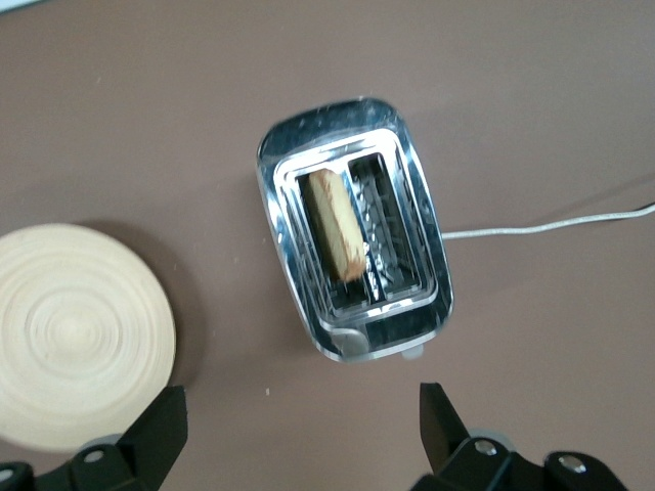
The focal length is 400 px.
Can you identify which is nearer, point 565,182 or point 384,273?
point 384,273

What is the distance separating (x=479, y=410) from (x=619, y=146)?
0.43m

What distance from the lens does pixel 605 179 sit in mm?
559

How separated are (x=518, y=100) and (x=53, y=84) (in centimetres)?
63.7

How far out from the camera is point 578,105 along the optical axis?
549 mm

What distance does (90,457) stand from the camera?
4.03 inches

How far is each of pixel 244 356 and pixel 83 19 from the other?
509 millimetres

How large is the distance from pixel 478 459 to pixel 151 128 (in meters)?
0.57

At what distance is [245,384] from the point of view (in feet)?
1.89

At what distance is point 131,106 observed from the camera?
537mm

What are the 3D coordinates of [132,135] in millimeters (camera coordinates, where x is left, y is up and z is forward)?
(272, 154, 541)

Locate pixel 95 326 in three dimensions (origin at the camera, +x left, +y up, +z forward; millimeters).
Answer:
(329, -112, 551)

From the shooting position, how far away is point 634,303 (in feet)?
1.89

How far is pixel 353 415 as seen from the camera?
0.58m

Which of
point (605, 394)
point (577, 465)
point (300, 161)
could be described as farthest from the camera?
point (605, 394)

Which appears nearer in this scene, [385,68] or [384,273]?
[384,273]

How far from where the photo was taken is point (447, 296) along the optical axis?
1.288ft

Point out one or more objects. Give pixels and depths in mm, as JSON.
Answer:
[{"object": "toaster", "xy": [385, 331], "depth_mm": 391}, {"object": "bread", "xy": [337, 224], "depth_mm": 369}, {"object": "plate", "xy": [72, 331], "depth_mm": 551}]
